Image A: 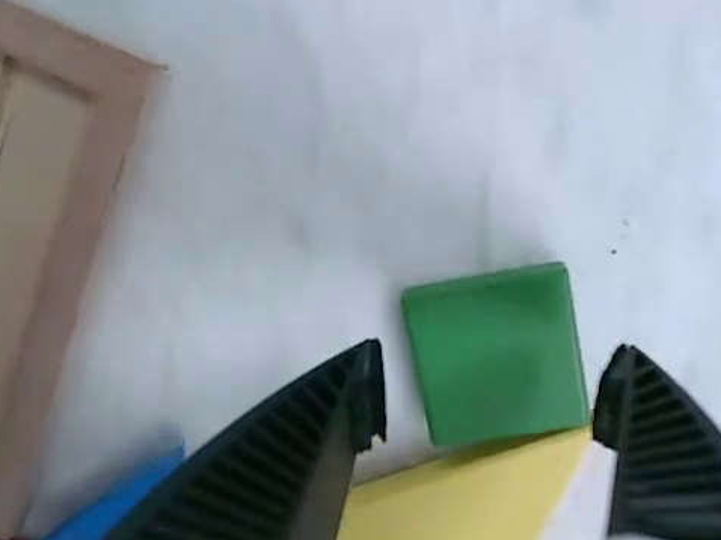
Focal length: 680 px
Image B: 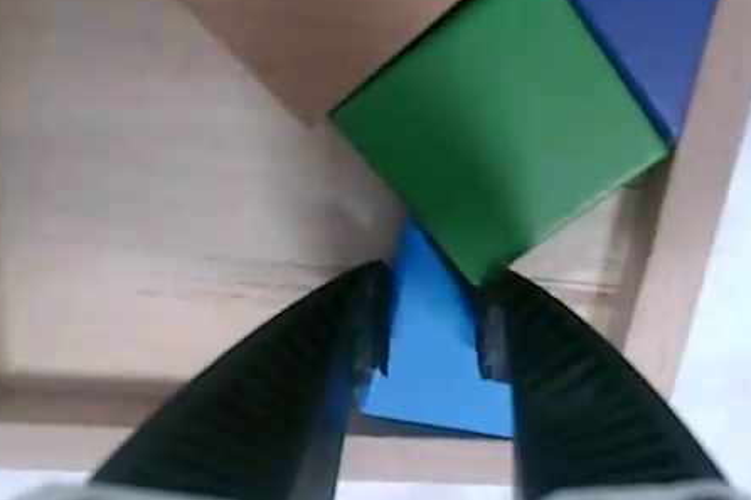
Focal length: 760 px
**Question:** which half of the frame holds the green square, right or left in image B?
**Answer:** right

